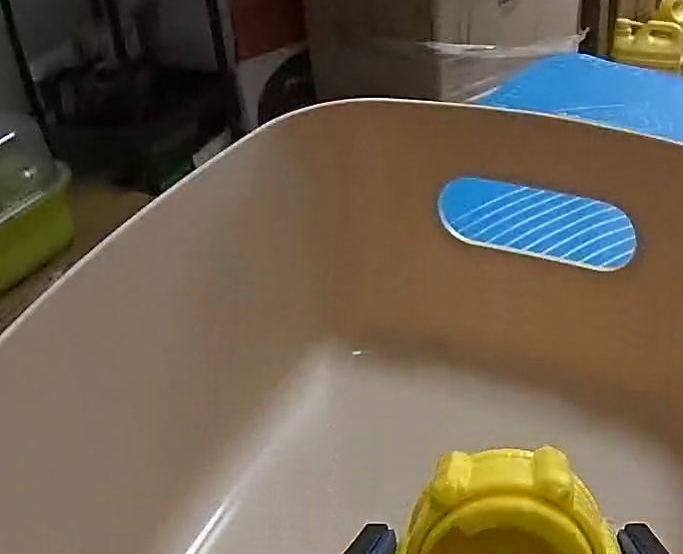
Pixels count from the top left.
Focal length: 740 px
1. For this image, is the spot at (210, 465) less than 70 cm away from the camera?
yes
2. The spot at (172, 101) is how far from the camera (centimetres)? Roughly is fine. Digits only.
106
3. Depth of the spot at (341, 38) from the viewer (centimetres)? Roughly is fine. Digits only.
103
4. I need to know: is the spot at (525, 516) nearer the camera than the spot at (651, 434) is?
yes
5. Which object lies further away from the lens, the spot at (78, 372) or the spot at (508, 539)?
spot at (78, 372)
